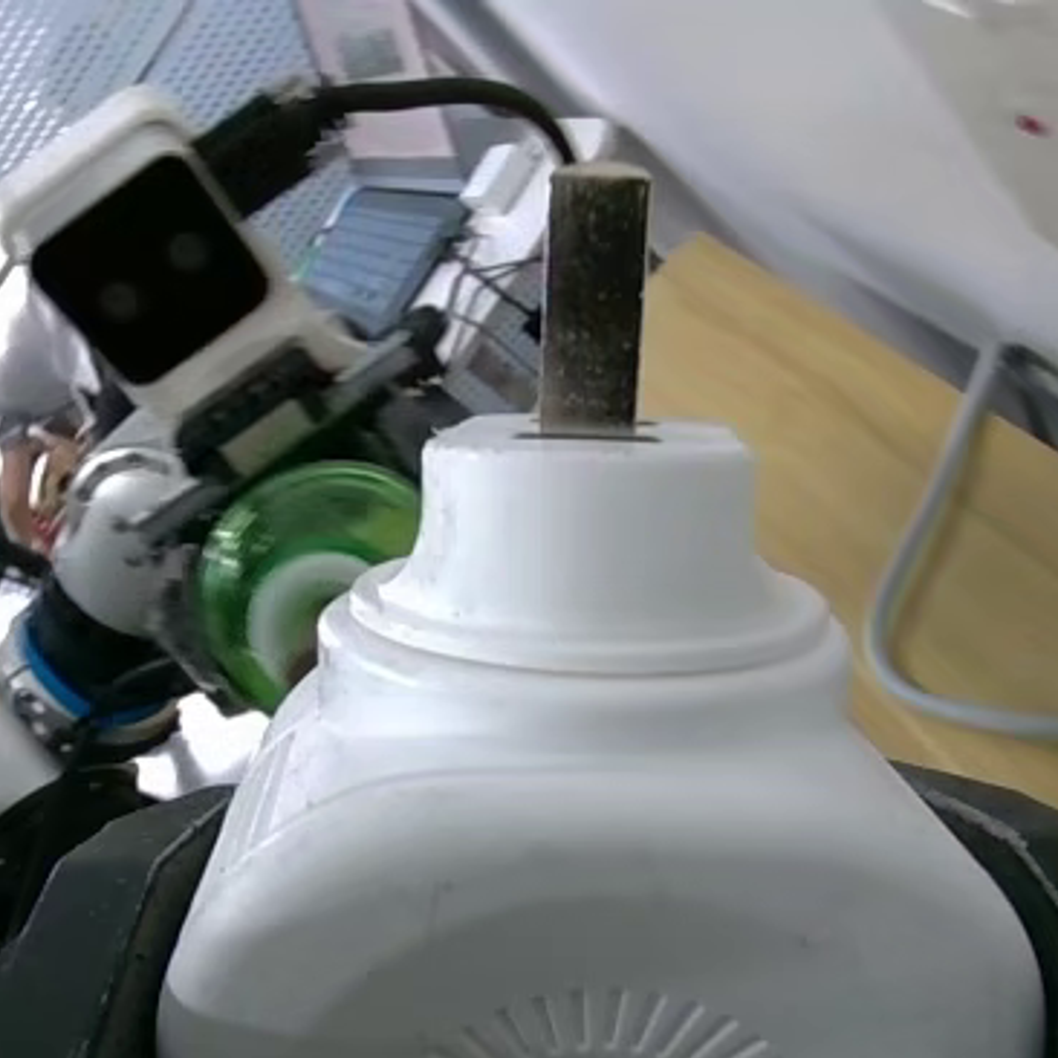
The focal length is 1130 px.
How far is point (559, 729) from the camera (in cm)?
6.8
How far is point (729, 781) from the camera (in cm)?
6.7
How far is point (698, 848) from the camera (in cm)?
6.4
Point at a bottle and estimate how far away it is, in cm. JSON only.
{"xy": [605, 1027], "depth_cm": 6.8}
